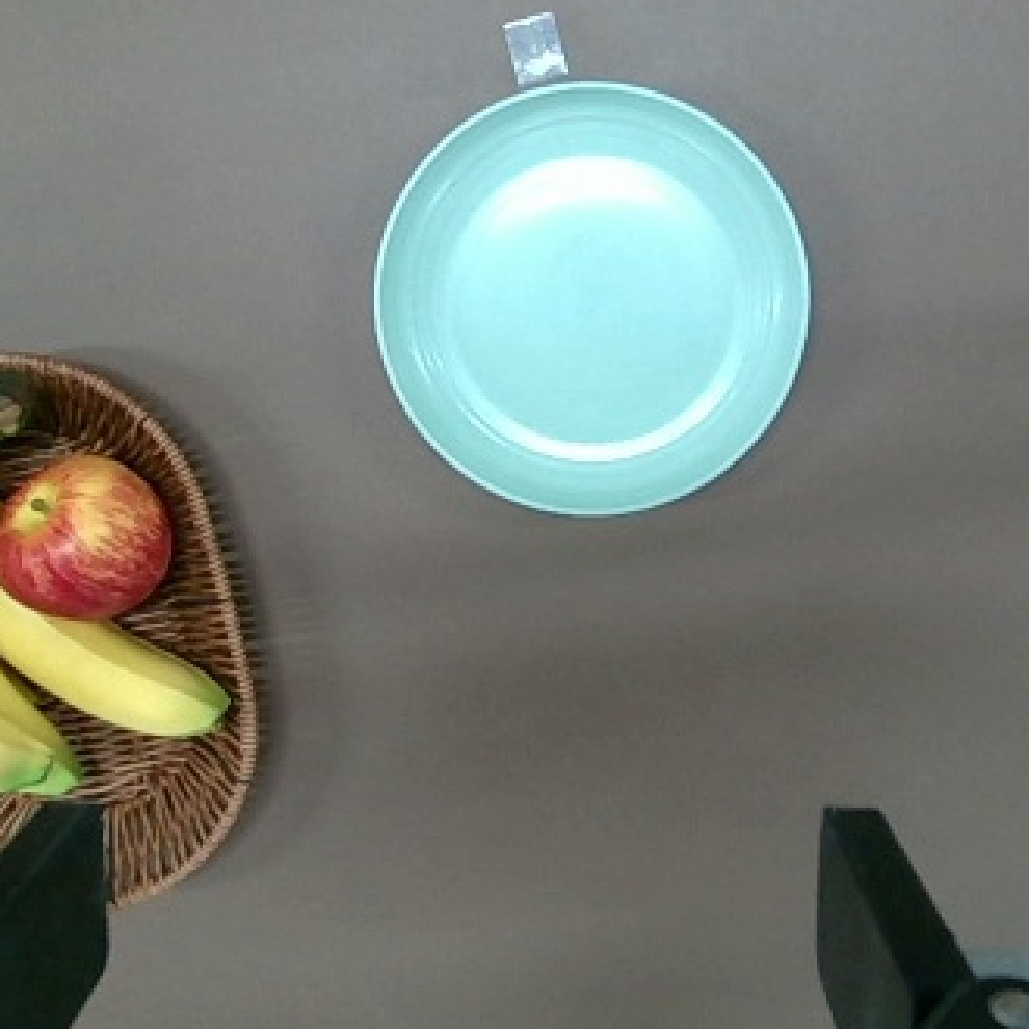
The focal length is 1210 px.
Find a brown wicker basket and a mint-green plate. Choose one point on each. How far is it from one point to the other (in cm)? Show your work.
Brown wicker basket: at (169, 796), depth ≈ 60.4 cm
Mint-green plate: at (590, 275), depth ≈ 56.8 cm
Gap across the image ≈ 33.2 cm
Depth gap = 60.4 − 56.8 = 3.6 cm
Total distance = √(gap across the image² + depth gap²) = √(33.2² + 3.6²) = 33.4 cm
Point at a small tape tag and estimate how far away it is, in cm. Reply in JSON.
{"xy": [528, 35], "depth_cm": 56.1}
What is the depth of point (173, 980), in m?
0.626
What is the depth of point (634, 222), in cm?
56.4
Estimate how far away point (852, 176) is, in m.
0.558
